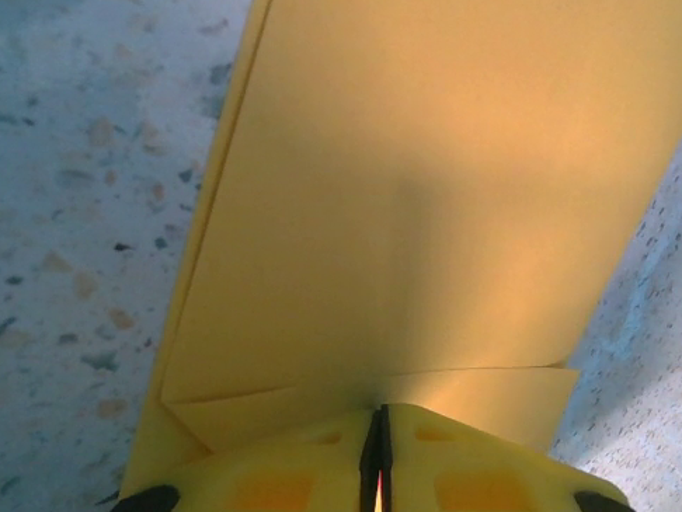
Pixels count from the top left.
Query: Is the folded paper at pixel (465, 145) at a shallower depth than the spot at pixel (611, 421)?
Result: yes
Query: What's the depth to the spot at pixel (557, 61) in mm?
Result: The camera is 79 millimetres from the spot at pixel (557, 61).
Query: I need to know if the spot at pixel (542, 77) is closer than 200 millimetres to the camera.
Result: yes
Query: Need depth of the spot at pixel (484, 107) from the camera. [mm]
Result: Its depth is about 75 millimetres.
